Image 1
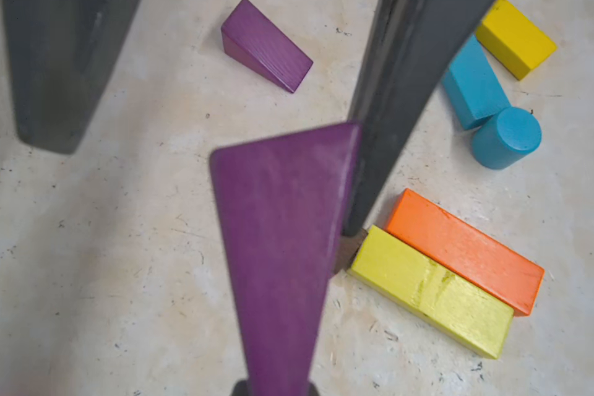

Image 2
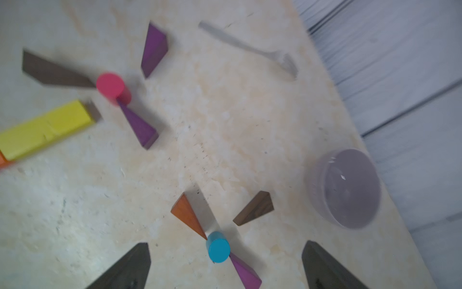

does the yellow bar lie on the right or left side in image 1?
Right
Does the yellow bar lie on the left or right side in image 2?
Left
